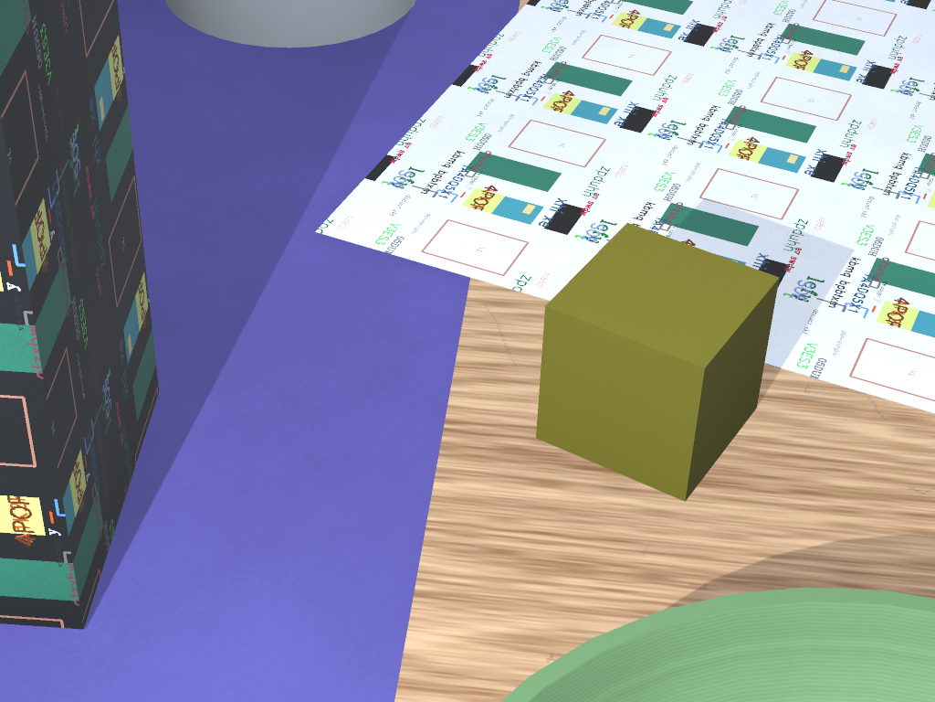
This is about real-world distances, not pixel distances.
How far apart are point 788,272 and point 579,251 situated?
0.159 feet

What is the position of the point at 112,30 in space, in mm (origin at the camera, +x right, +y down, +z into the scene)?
(-62, -56, 308)

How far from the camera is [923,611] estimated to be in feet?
0.890

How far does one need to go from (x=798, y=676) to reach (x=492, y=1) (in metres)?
0.282

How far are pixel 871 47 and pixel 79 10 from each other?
10.68 inches

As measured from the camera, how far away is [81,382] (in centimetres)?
30.2

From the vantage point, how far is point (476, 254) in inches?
16.01

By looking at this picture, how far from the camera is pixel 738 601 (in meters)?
0.271

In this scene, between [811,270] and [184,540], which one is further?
[811,270]

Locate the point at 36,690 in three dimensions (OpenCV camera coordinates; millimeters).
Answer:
(-75, 59, 304)

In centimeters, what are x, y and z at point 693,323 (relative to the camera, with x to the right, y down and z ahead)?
(4.3, -0.5, 33.3)

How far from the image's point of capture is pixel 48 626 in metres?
0.315

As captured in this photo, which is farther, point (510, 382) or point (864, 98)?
point (864, 98)

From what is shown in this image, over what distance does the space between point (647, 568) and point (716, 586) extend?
0.013m

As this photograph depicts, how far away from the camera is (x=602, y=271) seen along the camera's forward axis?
0.345 metres

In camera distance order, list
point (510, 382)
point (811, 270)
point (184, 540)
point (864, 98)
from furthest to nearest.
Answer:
1. point (864, 98)
2. point (811, 270)
3. point (510, 382)
4. point (184, 540)

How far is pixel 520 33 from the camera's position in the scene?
49.0 centimetres

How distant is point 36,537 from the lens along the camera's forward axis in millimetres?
300

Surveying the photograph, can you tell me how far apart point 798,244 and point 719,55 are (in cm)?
9.0

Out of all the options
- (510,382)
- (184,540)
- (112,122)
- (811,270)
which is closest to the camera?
(112,122)

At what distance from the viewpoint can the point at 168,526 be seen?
13.26 inches

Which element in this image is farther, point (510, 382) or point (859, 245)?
point (859, 245)

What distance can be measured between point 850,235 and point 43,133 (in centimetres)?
21.6
